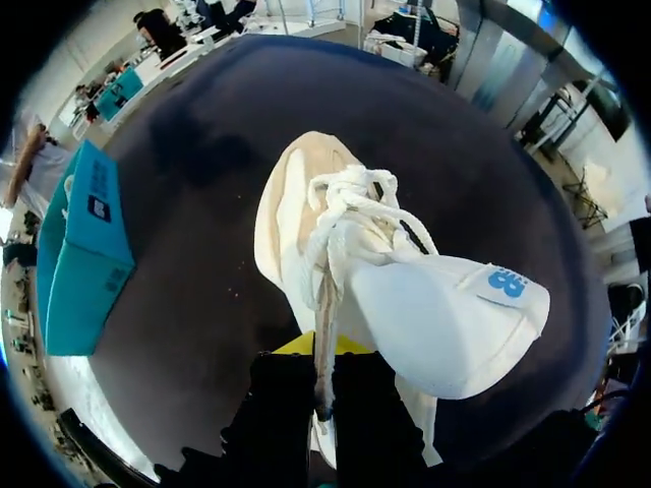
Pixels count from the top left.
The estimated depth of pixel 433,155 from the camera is 25cm.
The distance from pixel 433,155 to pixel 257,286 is 28cm.
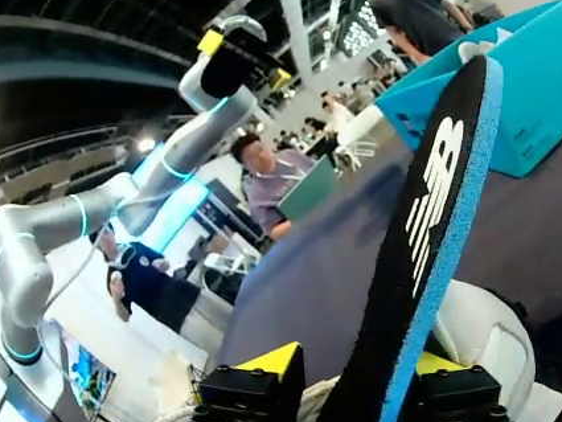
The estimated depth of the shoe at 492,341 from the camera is 7cm.
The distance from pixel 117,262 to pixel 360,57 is 706cm.
